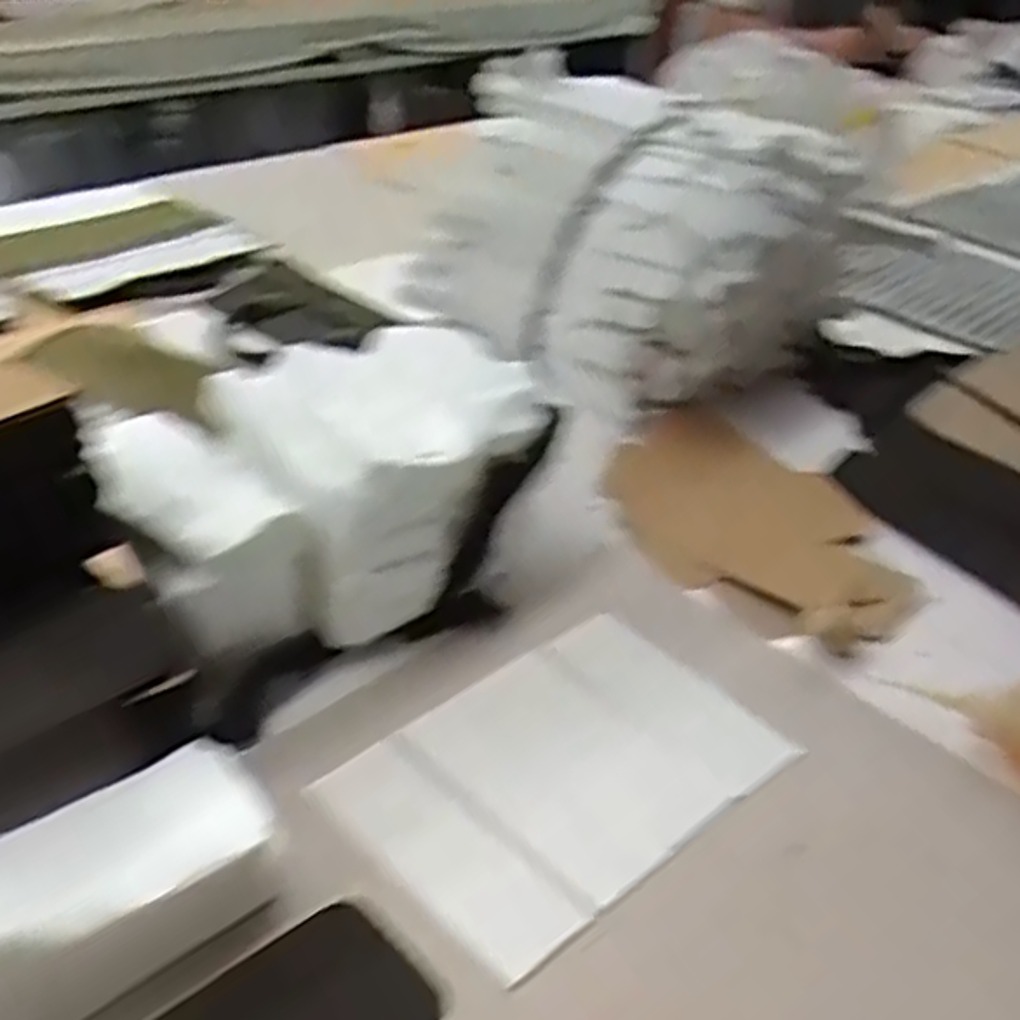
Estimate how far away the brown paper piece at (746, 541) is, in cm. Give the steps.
Opposite edges: (619, 447), (905, 621)
Physical size ≈ 23.5 cm
Size in the image = √((905 − 619)² + (621 − 447)²) = 335 px
Focal length ≈ 1070 px
Depth = focal length × physical size / size in the image = 1070 × 23.5 / 335 = 75.1 cm
